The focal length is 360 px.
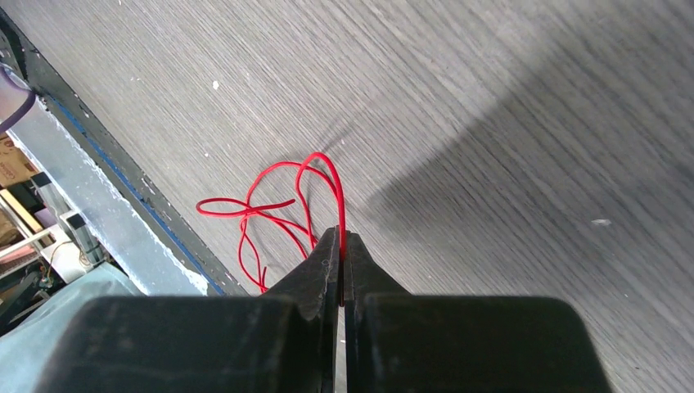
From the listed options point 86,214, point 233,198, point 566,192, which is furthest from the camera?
point 86,214

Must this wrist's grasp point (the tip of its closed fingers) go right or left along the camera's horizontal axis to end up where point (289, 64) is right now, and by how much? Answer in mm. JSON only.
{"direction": "left", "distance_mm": 21}

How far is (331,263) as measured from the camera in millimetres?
103

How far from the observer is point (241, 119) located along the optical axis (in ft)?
0.60

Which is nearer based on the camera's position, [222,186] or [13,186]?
[222,186]

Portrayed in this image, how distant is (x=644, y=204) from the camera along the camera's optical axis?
0.09 metres

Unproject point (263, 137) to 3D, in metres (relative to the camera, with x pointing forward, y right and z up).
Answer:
(0.180, -0.044, 0.030)

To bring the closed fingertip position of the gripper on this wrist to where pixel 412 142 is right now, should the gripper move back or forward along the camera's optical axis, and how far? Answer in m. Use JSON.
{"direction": "back", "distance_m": 0.025}

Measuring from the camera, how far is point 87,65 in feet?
0.91

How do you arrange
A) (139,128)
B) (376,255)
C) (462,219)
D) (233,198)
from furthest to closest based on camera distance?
1. (139,128)
2. (233,198)
3. (376,255)
4. (462,219)

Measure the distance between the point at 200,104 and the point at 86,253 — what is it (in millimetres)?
865

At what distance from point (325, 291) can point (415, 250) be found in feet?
0.26

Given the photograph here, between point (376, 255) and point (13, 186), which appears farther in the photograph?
point (13, 186)

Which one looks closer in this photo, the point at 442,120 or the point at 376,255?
the point at 442,120

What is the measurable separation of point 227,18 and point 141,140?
189 millimetres

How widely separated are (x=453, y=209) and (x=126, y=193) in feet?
1.29

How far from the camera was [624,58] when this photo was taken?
7.8cm

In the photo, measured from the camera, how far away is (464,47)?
0.10 m

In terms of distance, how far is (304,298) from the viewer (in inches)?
3.05

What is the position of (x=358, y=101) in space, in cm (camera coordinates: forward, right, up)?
(13.0, 0.3, 3.5)

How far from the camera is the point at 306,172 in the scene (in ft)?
0.56

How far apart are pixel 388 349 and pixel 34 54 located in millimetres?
472

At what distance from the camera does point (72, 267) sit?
0.93 m

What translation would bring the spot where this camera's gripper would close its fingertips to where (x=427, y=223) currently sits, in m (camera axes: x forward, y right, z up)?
(-0.009, 0.034, 0.007)

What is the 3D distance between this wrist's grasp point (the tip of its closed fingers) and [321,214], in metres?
0.04

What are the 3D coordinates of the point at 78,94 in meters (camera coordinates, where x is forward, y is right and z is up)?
(0.332, -0.257, 0.098)
